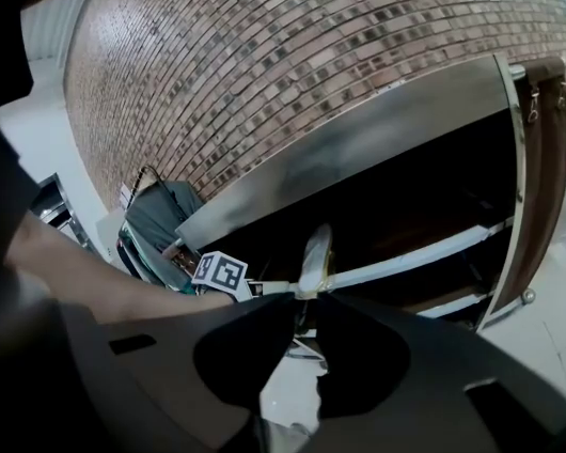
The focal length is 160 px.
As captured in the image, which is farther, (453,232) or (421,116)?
(453,232)

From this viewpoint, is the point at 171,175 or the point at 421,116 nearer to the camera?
the point at 421,116

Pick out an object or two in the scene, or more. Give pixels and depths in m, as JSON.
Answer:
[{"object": "cart", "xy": [372, 153], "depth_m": 0.170}]

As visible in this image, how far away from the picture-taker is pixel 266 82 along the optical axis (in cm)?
53.4

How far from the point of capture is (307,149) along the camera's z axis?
0.196 meters

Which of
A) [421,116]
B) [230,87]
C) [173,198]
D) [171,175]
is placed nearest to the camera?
[421,116]

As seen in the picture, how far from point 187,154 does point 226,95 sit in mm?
446

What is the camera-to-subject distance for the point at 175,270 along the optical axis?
79.9cm

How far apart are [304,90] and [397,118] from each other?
56.4cm

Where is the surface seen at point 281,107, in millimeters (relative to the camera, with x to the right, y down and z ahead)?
(-20, -502, 581)

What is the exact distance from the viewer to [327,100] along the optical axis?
1.676ft

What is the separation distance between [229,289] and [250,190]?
163 mm

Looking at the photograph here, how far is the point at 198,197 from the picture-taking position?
3.367 ft

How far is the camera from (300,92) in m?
0.522

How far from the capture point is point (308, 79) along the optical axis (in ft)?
1.584

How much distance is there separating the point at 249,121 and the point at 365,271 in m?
0.756

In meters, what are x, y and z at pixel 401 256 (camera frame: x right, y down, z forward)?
(0.249, 0.071, 0.289)

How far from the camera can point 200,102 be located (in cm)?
66.3
